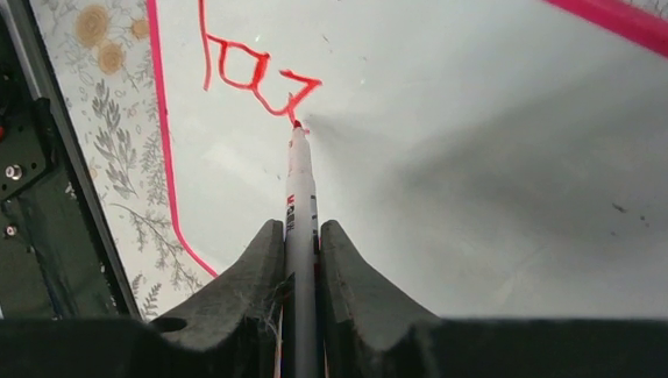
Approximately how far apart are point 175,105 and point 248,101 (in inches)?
2.31

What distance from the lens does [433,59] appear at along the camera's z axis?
0.15 meters

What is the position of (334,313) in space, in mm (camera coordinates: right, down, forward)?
(0, 20, 83)

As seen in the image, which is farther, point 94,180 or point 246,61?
point 94,180

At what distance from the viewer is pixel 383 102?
172 mm

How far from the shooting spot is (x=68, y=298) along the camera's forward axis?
16.87 inches

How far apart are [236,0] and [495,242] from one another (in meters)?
0.13

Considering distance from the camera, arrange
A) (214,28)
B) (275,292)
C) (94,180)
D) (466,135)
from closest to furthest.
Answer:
(275,292)
(466,135)
(214,28)
(94,180)

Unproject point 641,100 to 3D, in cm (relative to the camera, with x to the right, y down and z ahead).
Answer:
(7.3, -2.1, 12.2)

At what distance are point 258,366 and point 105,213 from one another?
0.40 m

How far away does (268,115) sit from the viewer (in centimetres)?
21.3

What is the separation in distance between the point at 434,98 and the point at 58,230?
397 millimetres

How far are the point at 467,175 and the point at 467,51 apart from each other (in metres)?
0.04

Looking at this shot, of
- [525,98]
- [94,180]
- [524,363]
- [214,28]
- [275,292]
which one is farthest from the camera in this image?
[94,180]

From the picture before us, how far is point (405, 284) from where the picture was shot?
0.753 ft

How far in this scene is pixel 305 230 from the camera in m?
0.14

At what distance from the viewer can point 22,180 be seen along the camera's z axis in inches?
17.49

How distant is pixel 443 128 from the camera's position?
0.16 metres

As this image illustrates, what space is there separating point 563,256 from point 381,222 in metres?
0.07

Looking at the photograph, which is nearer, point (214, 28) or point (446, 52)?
point (446, 52)

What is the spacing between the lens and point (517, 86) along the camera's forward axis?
0.14 meters

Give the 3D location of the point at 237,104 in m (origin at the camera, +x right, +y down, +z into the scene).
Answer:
(-0.043, -0.038, 0.222)

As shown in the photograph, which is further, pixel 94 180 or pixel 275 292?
pixel 94 180
